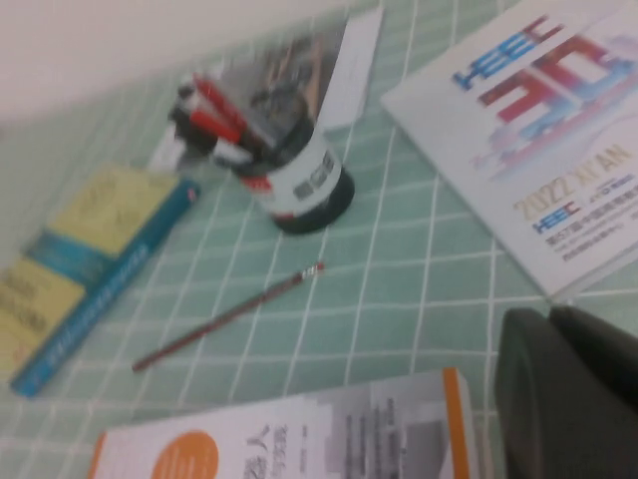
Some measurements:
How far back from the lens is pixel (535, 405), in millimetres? about 90 millimetres
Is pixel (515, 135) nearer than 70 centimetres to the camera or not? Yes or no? yes
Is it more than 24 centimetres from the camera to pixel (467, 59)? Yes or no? yes
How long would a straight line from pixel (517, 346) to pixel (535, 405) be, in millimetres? about 17 millimetres
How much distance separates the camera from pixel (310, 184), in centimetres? about 49.4 centimetres
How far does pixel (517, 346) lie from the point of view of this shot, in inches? about 4.2 inches
